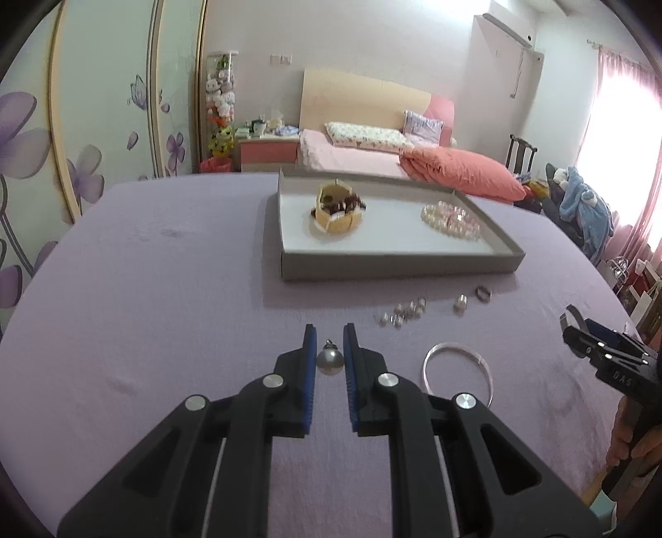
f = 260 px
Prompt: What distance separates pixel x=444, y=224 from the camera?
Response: It's 34.9 cm away.

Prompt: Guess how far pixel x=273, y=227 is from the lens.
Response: Looks like 30.0 cm.

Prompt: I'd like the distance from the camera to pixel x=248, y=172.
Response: It's roughly 182.0 cm from the lens.

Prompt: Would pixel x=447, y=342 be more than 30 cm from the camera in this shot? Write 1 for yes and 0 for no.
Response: 0

